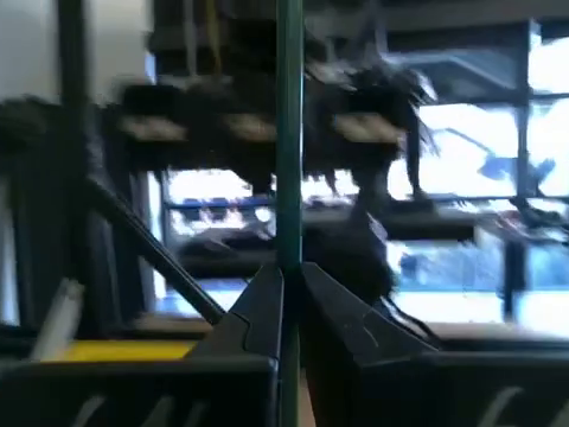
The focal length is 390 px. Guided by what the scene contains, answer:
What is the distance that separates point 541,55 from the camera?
3.068m

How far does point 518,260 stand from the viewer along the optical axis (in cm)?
256.1

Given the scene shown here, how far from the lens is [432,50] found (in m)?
3.182

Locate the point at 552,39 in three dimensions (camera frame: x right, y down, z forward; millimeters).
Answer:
(2037, -1324, 3063)

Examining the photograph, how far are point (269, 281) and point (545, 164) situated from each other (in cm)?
371.8

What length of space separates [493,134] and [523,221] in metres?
1.275

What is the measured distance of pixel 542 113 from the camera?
3.126 meters

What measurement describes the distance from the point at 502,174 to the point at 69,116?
344.0 cm

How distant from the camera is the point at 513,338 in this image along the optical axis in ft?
1.713

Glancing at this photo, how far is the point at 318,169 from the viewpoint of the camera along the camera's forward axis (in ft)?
0.835

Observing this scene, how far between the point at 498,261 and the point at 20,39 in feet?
11.738

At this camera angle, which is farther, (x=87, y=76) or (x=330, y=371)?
(x=87, y=76)

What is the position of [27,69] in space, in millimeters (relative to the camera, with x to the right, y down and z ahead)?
(-1822, -1024, 2587)

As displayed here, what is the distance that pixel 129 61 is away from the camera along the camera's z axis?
2.949m

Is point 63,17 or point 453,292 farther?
point 453,292

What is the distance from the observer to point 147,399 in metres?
0.035

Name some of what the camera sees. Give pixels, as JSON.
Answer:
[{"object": "thin green stick", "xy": [288, 142]}]

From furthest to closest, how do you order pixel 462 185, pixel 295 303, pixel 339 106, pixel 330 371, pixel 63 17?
1. pixel 462 185
2. pixel 63 17
3. pixel 339 106
4. pixel 295 303
5. pixel 330 371
